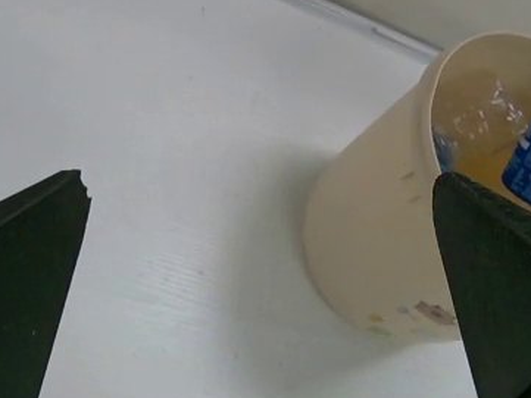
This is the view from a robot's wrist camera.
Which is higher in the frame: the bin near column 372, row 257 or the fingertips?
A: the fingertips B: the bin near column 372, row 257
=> A
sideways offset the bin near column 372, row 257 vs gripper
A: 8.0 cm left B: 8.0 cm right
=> B
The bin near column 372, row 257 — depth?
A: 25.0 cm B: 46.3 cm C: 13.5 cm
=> B
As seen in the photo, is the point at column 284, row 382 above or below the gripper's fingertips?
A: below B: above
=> A
